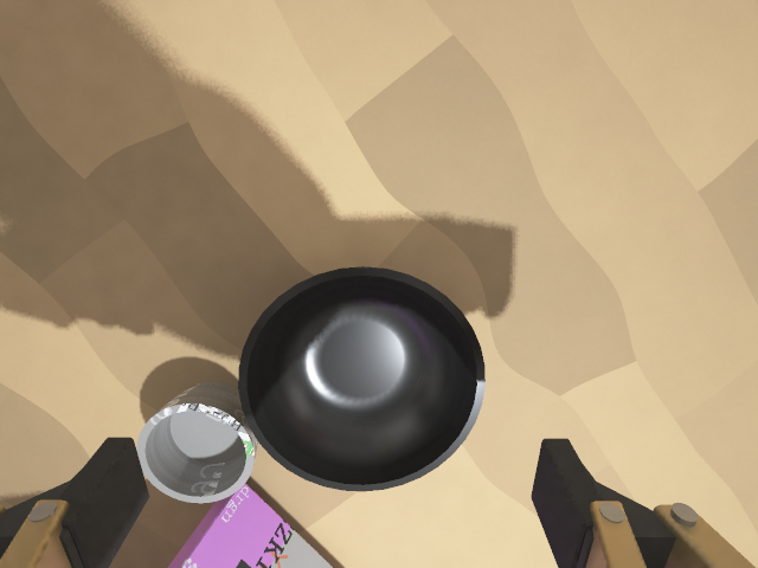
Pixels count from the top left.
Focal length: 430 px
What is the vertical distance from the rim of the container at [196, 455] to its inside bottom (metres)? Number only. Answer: 0.017
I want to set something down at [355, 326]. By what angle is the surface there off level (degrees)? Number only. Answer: 0
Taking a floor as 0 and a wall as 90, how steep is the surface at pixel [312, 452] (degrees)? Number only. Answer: 63
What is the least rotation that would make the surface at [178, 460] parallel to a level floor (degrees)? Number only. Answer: 82
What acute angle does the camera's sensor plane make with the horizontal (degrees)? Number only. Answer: 15
